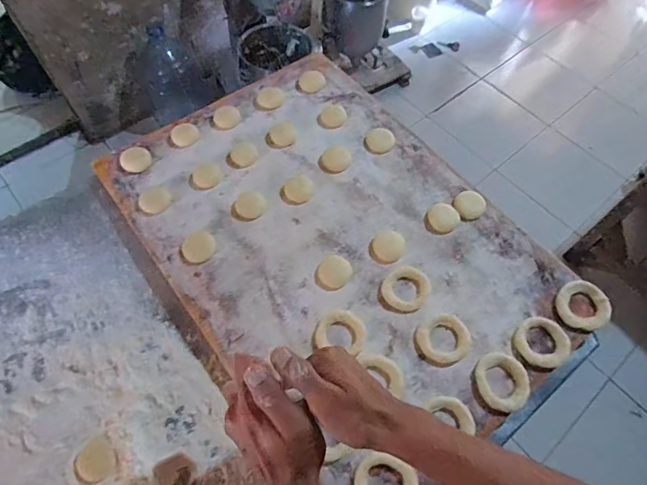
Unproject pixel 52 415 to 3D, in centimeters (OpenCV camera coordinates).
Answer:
(-30.3, 19.3, 48.1)

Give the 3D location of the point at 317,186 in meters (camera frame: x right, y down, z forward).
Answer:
(-0.009, -0.081, 0.626)

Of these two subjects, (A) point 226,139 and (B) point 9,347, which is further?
(A) point 226,139

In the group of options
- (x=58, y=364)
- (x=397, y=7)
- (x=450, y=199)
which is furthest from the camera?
(x=397, y=7)

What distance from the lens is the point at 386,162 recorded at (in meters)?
0.65

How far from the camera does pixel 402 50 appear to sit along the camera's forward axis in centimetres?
221.3

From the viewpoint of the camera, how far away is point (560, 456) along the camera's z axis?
1461 mm

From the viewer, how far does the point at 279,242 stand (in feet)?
1.91

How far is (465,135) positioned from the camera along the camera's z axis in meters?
1.92

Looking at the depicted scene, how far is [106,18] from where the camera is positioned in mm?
1609

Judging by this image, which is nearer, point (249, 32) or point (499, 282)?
point (499, 282)

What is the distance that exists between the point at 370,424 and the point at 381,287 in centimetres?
23.1

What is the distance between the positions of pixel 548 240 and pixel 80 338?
167.7cm

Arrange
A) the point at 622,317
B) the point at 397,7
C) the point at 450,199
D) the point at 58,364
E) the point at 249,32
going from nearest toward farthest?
the point at 58,364 < the point at 450,199 < the point at 622,317 < the point at 249,32 < the point at 397,7

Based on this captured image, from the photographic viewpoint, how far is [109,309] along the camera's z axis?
1.826ft

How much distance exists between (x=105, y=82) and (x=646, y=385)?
222.8 cm

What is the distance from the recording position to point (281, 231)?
590mm

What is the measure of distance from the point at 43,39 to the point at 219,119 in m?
1.38

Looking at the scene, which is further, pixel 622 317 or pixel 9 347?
pixel 622 317

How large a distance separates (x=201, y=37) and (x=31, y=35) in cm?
62.3

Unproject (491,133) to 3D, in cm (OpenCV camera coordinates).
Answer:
(75.5, -48.8, 193.0)

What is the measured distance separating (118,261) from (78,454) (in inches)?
9.46

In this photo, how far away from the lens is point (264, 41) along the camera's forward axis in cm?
177.8
